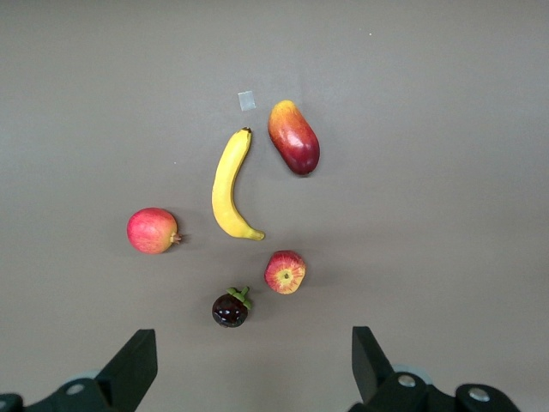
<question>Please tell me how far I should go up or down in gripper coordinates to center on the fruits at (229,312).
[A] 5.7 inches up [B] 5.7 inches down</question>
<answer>[B] 5.7 inches down</answer>
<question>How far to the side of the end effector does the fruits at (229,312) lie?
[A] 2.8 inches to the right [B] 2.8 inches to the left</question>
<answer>[B] 2.8 inches to the left</answer>
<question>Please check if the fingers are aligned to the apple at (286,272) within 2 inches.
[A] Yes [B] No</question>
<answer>[B] No</answer>
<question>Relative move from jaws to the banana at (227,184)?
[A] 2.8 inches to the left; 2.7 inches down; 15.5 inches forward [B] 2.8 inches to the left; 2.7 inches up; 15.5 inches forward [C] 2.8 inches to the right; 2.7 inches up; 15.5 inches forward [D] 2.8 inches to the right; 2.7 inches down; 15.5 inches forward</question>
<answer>[B] 2.8 inches to the left; 2.7 inches up; 15.5 inches forward</answer>
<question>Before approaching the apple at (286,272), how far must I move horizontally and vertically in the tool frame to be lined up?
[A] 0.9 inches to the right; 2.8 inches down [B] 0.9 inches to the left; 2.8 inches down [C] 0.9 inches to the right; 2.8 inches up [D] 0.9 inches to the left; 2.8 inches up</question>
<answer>[A] 0.9 inches to the right; 2.8 inches down</answer>
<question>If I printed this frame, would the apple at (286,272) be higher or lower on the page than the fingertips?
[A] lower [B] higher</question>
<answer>[B] higher</answer>
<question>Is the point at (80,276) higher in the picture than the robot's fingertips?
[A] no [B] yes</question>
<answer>[B] yes</answer>
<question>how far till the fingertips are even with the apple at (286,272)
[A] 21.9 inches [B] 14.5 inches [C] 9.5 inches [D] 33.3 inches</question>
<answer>[B] 14.5 inches</answer>
